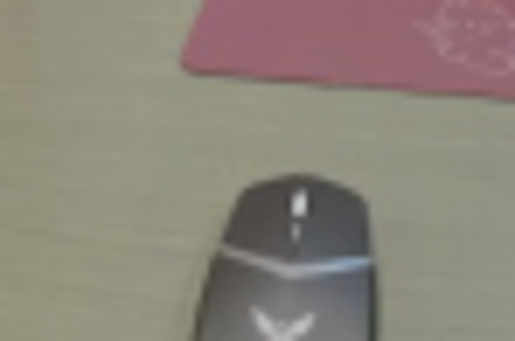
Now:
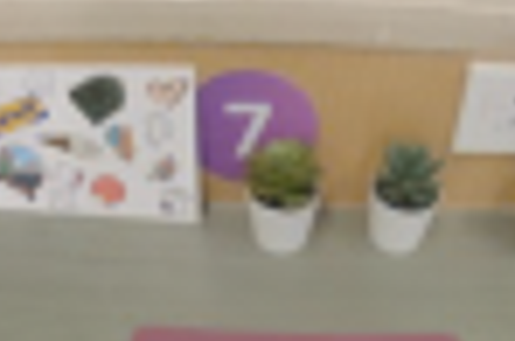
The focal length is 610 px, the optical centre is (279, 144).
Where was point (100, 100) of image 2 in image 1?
out of view
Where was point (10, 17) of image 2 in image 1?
out of view
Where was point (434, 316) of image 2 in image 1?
out of view
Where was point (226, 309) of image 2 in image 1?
out of view
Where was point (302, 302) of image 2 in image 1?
out of view
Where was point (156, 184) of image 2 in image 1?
out of view
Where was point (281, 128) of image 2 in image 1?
out of view
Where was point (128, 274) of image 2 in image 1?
out of view
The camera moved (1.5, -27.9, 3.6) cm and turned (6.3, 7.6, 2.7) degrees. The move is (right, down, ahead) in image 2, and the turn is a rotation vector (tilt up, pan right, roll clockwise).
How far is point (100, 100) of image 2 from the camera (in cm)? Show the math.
Match in image 1: out of view, so can't triangulate
Depth ≈ 50.4 cm
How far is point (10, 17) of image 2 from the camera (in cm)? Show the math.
Match in image 1: out of view, so can't triangulate
Depth ≈ 46.2 cm
